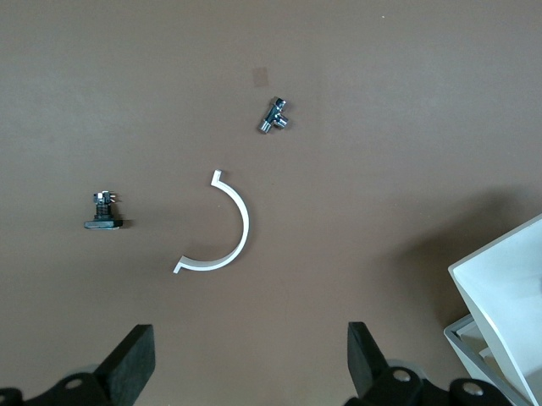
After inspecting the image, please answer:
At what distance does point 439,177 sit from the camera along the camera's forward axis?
567 mm

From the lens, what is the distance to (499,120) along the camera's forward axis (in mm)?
550

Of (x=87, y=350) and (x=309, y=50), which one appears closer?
(x=309, y=50)

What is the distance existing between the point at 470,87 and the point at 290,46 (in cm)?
30.5

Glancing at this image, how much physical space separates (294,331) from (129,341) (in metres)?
0.529

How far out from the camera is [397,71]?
53.4 centimetres

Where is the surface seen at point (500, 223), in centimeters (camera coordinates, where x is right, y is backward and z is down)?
(40.8, -58.3, 3.1)

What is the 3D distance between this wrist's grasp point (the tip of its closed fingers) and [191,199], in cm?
43.2

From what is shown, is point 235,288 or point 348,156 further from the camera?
point 235,288

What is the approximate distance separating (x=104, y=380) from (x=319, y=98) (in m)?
0.509

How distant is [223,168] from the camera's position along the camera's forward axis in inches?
22.06

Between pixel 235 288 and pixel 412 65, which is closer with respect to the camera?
pixel 412 65

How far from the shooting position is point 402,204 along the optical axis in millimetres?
575

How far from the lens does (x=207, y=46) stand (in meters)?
0.524

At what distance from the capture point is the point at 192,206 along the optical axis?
57.2 centimetres

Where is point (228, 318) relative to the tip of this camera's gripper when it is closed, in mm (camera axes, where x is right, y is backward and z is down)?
(-74, -447, 147)

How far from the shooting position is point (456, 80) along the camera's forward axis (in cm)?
53.7

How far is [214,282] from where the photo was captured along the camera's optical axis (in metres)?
0.598

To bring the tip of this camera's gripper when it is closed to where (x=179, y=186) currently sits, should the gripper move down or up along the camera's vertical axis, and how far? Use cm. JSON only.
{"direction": "up", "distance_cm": 9.7}

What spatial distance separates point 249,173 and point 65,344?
0.479 m

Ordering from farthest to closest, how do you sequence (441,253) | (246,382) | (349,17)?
(246,382)
(441,253)
(349,17)

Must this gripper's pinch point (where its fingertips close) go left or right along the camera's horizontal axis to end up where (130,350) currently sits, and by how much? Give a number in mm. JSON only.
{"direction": "left", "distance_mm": 44}

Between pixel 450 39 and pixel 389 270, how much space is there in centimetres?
40.1

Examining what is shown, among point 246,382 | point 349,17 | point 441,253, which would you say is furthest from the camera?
point 246,382

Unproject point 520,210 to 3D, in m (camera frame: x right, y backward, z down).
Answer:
(0.439, -0.579, 0.006)

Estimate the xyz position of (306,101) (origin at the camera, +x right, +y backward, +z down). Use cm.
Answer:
(5.5, -54.1, -17.5)

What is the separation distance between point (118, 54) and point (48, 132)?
0.177 m
